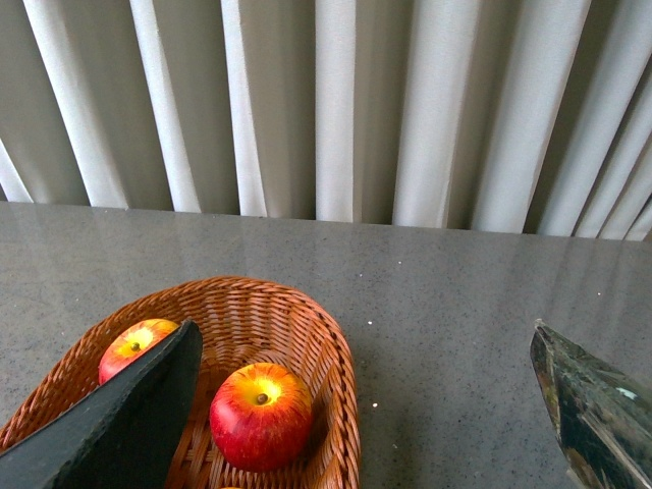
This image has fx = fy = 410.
Distance of pixel <288, 169> from camera < 27 cm? (Y/N)
=> N.
Which one is more in the foreground, pixel <456, 102> or pixel <150, 238>?
=> Pixel <456, 102>.
Based on this photo, what's the distance between pixel <176, 239> and pixel <560, 106>? Answer in centimetres.
=> 59.8 cm.
Camera-to-pixel <56, 214> range? Answer in centimetres.
=> 71.0 cm.
Estimate the distance that separates pixel <456, 102> and pixel <288, 169>. Answer in centimetres.
=> 27.1 cm.
Check if pixel <176, 239> is closer to camera than pixel <424, 82>. (Y/N)
=> N.
How far does the camera sit from pixel <560, 106>? Answer in centimetres.
=> 56.4 cm.
I'm wondering how far pixel <424, 82> is from pixel <56, 214>. Answer in centimetres.
=> 65.1 cm.
